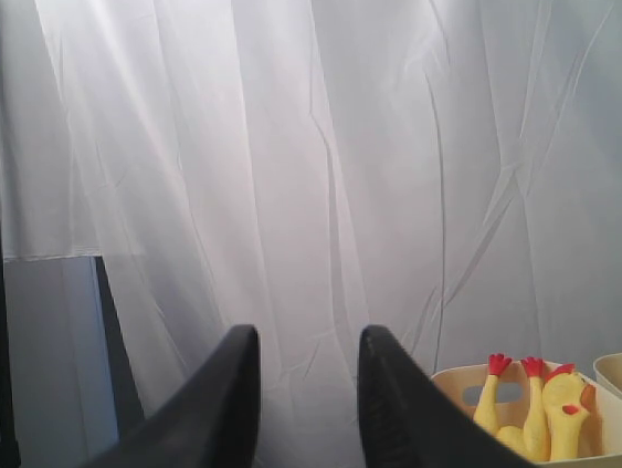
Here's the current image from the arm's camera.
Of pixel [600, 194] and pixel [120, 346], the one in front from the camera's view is pixel [600, 194].
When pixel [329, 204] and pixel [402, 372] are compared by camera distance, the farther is pixel [329, 204].
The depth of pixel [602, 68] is 76.3 cm.
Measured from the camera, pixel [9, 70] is 85.3 cm away.
